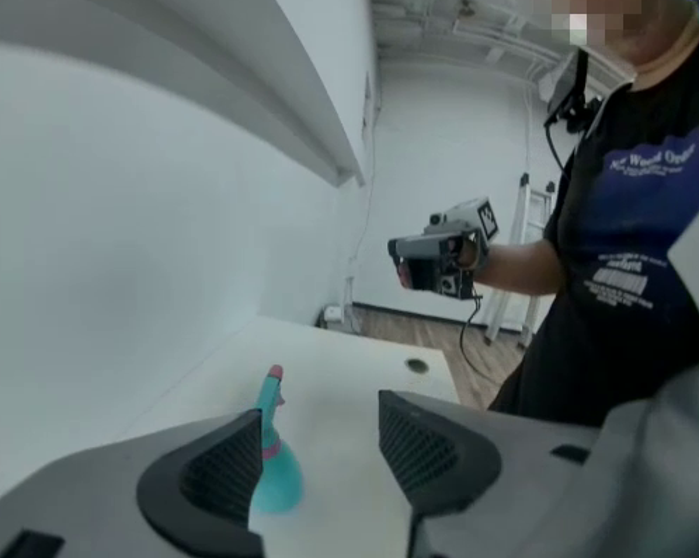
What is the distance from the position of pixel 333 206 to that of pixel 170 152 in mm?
1337

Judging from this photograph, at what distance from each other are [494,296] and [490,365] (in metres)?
0.889

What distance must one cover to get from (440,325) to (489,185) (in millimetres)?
1682

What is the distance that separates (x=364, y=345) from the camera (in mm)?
603

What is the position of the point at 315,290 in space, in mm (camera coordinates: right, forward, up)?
(-226, 1384, -78)

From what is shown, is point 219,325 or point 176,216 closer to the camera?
point 176,216

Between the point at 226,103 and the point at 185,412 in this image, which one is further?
the point at 226,103

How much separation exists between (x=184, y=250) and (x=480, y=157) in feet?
8.967

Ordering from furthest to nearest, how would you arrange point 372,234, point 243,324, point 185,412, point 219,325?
1. point 372,234
2. point 243,324
3. point 219,325
4. point 185,412

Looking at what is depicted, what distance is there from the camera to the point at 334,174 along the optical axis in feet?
4.655

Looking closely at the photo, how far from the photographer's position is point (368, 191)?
7.294 ft

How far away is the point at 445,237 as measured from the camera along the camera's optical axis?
10.72 inches

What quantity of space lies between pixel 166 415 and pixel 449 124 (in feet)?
9.624

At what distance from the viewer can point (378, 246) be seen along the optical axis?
2.362 m

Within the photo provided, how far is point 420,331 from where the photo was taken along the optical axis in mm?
2286

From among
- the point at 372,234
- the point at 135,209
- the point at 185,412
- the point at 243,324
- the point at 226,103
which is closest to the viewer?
the point at 135,209

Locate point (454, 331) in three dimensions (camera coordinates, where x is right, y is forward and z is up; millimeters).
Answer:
(1234, 2363, -600)

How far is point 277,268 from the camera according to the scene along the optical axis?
0.760 meters

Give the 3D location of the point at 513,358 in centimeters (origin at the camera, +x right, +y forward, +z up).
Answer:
(173.1, 189.6, -79.3)

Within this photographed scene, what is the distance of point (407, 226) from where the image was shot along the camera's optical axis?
2277 millimetres

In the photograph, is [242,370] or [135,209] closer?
[135,209]

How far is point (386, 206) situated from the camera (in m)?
2.247

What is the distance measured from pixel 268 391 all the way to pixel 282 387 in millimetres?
267
